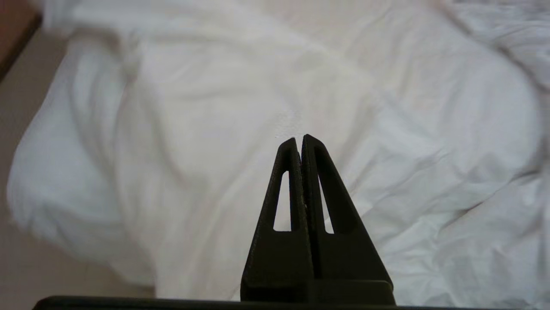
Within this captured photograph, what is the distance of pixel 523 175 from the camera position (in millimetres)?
450

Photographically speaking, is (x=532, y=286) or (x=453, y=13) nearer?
(x=532, y=286)

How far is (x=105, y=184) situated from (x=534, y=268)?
0.617 m

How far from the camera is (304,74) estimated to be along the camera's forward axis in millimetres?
385

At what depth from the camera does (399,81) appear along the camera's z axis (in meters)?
0.487

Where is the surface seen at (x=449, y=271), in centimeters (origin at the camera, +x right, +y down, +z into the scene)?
(29.1, 18.8, 46.4)

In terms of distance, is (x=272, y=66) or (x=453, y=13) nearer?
(x=272, y=66)

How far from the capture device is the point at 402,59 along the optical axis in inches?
20.74

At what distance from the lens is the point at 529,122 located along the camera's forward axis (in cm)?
45.7

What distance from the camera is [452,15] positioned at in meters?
0.603

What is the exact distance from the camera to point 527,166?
1.472 ft

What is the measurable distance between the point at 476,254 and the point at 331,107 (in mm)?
337

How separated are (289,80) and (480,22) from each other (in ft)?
1.564

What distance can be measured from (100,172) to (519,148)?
639 mm

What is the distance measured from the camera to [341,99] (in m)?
0.370

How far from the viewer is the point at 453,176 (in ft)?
1.418

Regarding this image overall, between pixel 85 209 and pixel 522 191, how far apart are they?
645 mm

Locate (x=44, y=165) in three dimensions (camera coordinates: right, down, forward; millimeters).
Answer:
(-316, 9, 379)

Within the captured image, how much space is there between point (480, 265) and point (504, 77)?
1.104ft

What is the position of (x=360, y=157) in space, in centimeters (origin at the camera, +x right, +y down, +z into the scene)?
(11.2, -0.2, 36.8)
